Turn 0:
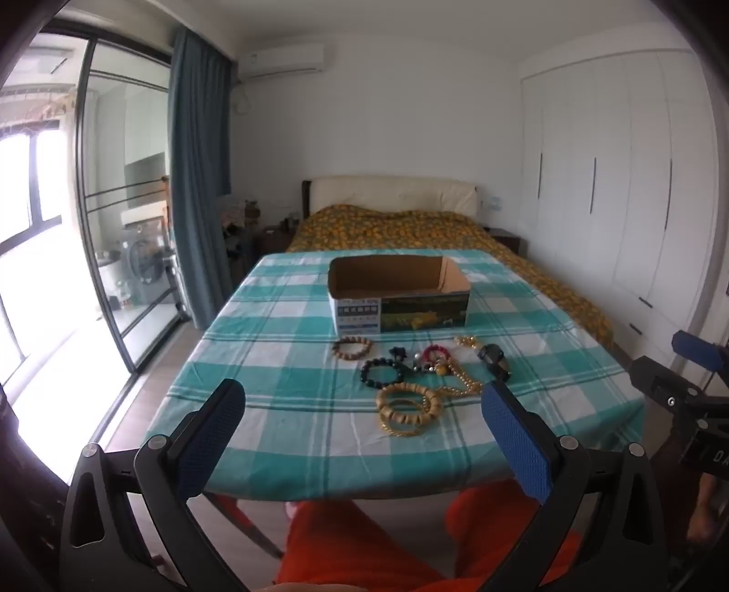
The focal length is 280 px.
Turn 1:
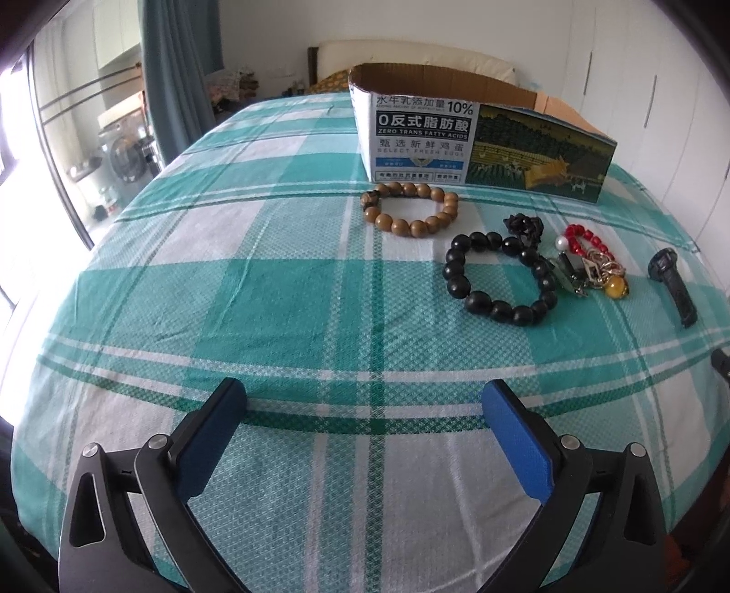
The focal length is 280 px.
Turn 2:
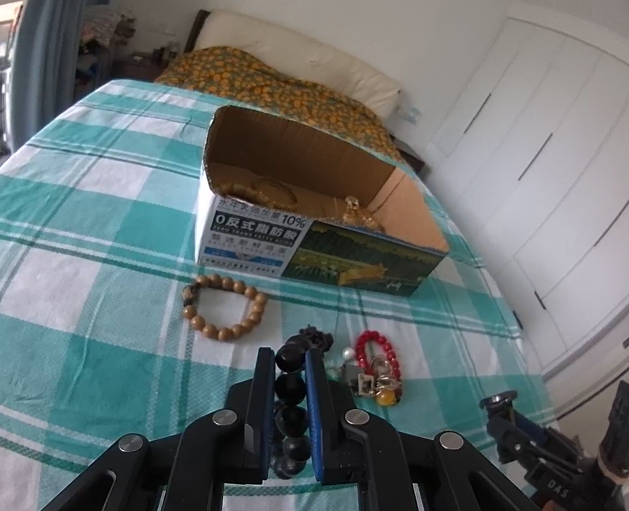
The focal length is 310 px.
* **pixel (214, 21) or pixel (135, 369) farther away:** Pixel (214, 21)
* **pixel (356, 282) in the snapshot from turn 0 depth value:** 2.3 feet
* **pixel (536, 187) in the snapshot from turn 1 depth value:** 0.7 feet
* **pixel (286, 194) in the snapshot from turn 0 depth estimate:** 8.6 feet
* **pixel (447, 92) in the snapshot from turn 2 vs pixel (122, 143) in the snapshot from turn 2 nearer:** Pixel (122, 143) in the snapshot from turn 2
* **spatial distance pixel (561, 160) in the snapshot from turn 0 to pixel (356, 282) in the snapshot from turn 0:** 8.3 feet
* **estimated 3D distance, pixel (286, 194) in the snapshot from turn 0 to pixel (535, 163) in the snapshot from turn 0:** 8.6 feet
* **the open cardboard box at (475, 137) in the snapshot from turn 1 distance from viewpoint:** 0.6 feet
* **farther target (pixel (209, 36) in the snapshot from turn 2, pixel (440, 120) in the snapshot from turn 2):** Pixel (440, 120) in the snapshot from turn 2
